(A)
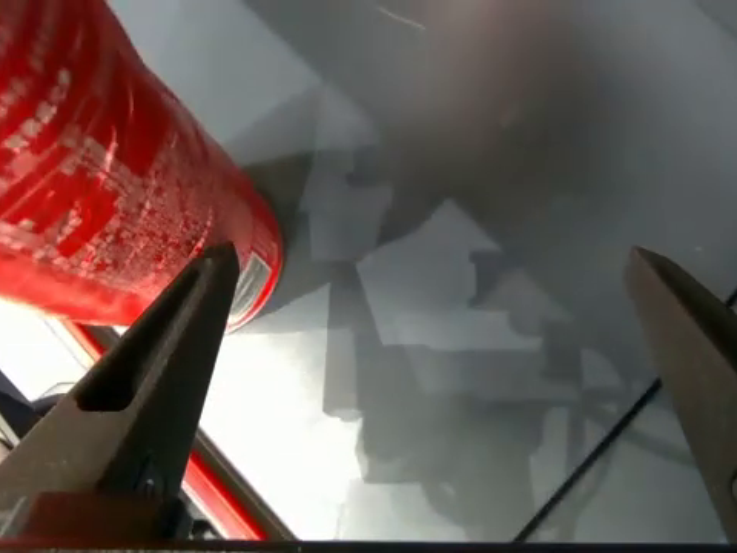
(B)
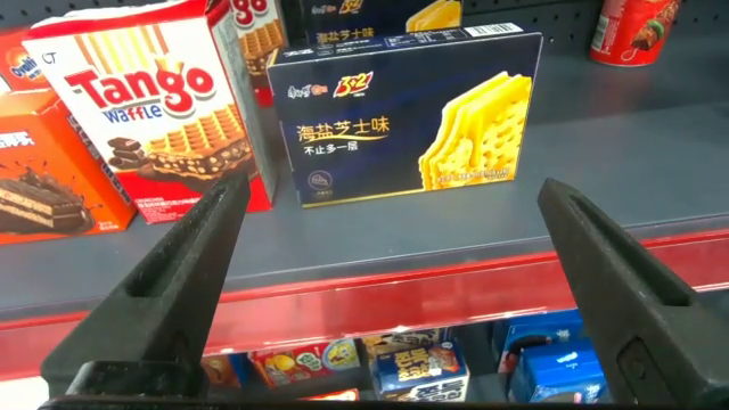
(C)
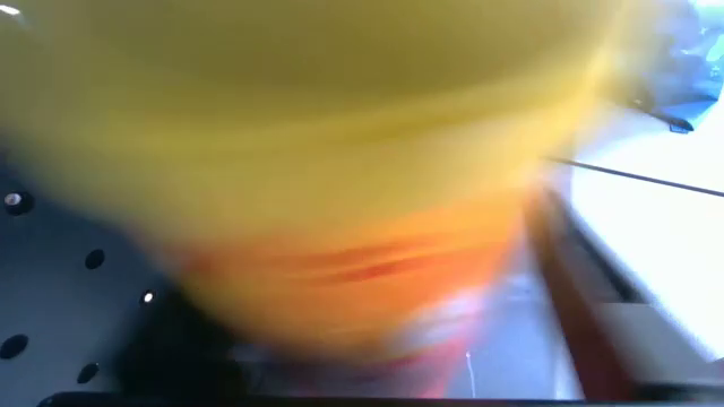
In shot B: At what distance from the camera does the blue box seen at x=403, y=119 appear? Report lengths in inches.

8.8 inches.

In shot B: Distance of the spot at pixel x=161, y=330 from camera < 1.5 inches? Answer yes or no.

No.

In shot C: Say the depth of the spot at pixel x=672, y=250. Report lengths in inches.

10.0 inches.

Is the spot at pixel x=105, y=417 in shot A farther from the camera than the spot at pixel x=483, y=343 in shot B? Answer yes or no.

No.

